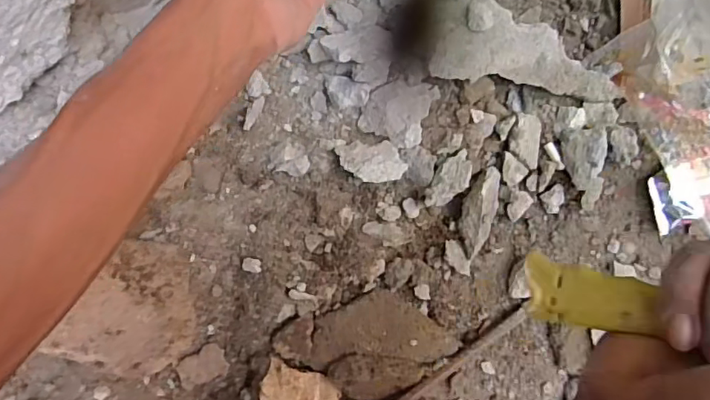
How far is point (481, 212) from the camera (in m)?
0.426
